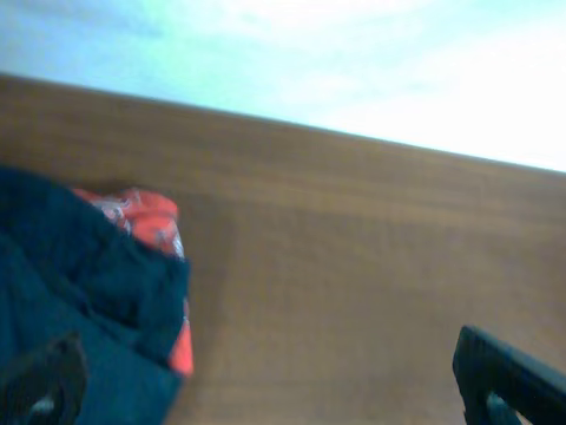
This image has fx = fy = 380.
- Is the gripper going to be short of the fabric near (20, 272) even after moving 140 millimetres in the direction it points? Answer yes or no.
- yes
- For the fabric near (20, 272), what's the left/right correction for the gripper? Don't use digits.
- left: two hundred millimetres
